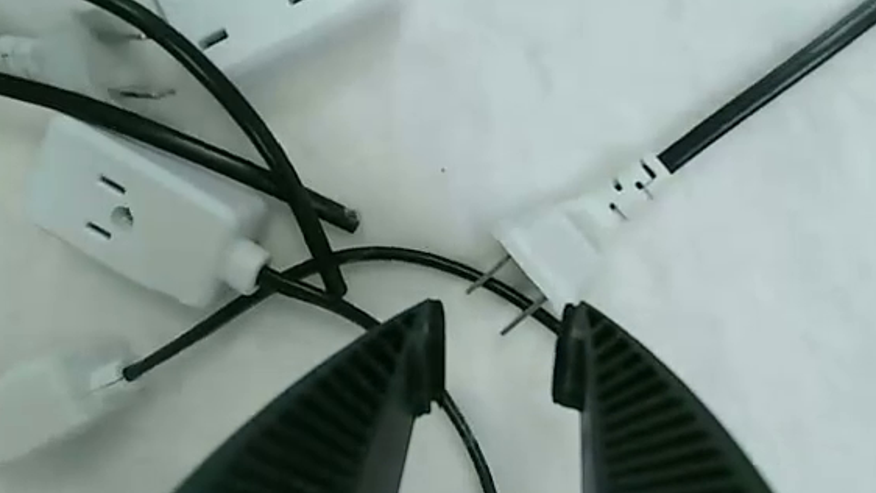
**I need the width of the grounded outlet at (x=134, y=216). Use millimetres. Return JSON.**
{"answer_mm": 31}

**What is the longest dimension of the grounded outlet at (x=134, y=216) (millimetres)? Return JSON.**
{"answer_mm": 48}

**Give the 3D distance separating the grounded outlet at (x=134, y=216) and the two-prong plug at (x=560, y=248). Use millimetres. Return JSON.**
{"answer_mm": 101}

